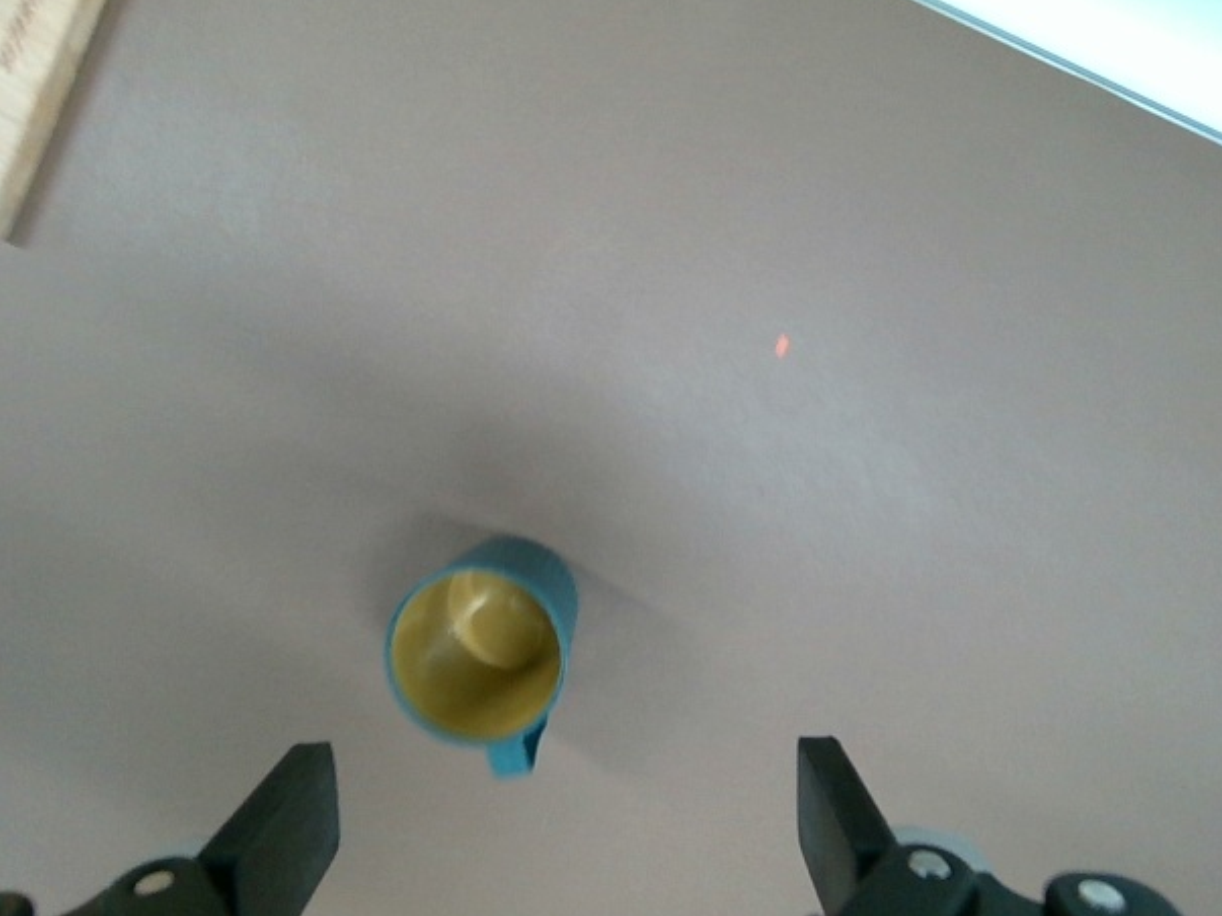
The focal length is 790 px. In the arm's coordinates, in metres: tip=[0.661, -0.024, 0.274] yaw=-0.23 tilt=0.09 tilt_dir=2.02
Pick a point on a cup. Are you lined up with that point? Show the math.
Cup: at (477, 657)
Going straight down, the gripper lands at: (622, 552)
Error right in the picture ≈ -0.081 m
Error up in the picture ≈ -0.058 m
Picture right, in the arm's axes = (cos(yaw), sin(yaw)) = (cos(-0.23), sin(-0.23)) = (0.974, -0.228)
Picture up, in the arm's axes = (-sin(yaw), cos(yaw)) = (0.228, 0.974)
Move = error right × picture right + error up × picture up = -0.081 × (0.974, -0.228) + (-0.058) × (0.228, 0.974) = (-0.092, -0.038) m
Target = tip + move = (0.661, -0.024) + (-0.092, -0.038) = (0.569, -0.062) m
Distance to move = √((-0.092)² + (-0.038)²) = 0.100 m
Lined up (within 0.02 m)? 0.100 ≥ 0.02, so no
